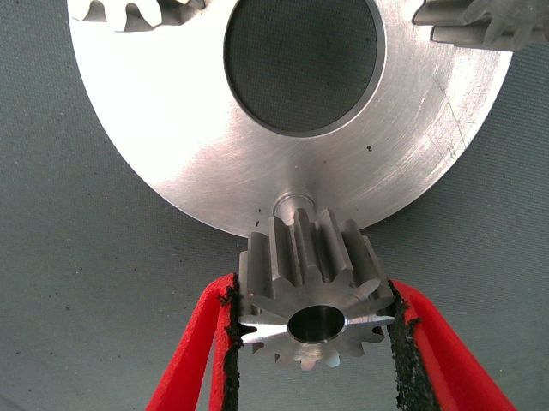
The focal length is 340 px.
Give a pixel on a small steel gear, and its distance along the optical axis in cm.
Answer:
[310, 295], 8.0 cm

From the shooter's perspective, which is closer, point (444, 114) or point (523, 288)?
point (444, 114)

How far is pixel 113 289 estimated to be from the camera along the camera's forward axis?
0.473ft

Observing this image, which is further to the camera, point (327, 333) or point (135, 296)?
point (135, 296)

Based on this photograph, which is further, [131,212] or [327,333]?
[131,212]

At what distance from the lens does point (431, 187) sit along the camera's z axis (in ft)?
0.448

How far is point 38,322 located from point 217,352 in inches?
4.88

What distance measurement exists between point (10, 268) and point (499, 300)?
0.229 meters

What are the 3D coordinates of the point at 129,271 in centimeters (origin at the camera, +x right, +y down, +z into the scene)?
(-6.4, 2.7, 14.1)

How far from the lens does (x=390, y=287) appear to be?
86mm

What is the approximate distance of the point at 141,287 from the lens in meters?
0.145

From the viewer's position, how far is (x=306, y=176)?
0.121 metres

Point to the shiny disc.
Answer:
(190, 128)

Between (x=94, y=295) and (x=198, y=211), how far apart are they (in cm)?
6.6

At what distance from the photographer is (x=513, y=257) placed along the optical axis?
0.160m

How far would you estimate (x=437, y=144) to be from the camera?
120mm

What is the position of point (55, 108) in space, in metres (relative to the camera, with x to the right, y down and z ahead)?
(-0.073, -0.033, 0.108)

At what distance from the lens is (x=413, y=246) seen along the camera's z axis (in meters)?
0.150

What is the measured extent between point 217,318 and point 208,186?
5.5 cm
